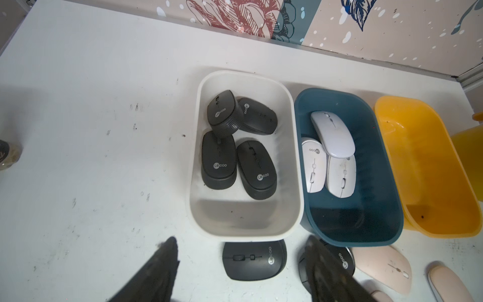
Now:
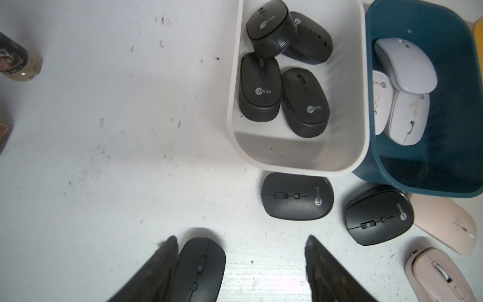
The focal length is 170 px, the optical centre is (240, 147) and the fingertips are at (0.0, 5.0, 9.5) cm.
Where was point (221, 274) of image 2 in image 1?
out of view
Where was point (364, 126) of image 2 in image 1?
[299, 192]
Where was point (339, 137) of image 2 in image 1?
[287, 198]
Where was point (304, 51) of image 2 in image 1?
[254, 127]
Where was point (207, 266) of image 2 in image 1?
out of view
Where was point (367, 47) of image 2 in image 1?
[297, 128]
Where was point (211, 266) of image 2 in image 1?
out of view
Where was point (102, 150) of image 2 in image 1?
[72, 229]
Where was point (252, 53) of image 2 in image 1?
[212, 132]
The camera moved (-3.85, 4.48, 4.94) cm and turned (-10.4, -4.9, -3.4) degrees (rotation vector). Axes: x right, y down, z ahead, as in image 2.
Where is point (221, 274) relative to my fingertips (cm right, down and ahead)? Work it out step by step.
Match in image 1: out of view, so can't triangulate
Depth by eye ≈ 19.3 cm
Right of the camera ≈ -2.1 cm
Down from the camera ≈ 13.5 cm
Offset = (right, down, depth) - fingertips = (-2.1, 13.5, 19.3) - (0.0, 5.0, 9.5) = (-2.1, 8.5, 9.8) cm
Between the fingers? no
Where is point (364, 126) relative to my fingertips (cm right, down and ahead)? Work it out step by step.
Match in image 1: (299, 192)
Lens distortion: small
Without the rotation = (299, 192) rotated by (10.4, 4.9, 3.4) degrees = (312, 165)
Parallax in x = 312 - 364 = -52 px
Pixels from centre = 312 - 240 = 72 px
Depth = (focal length × move right - pixels from centre × move ahead) / parallax = (170 × (-3.85) - 72 × 4.94) / (-52) = (-654.5 - 355.68) / (-52) = -1010.18 / (-52) = 19.4 cm
Right of the camera ≈ 14.3 cm
Down from the camera ≈ -2.2 cm
Offset = (right, down, depth) - fingertips = (14.3, -2.2, 19.4) - (0.0, 5.0, 9.5) = (14.3, -7.2, 9.9) cm
Between the fingers? no
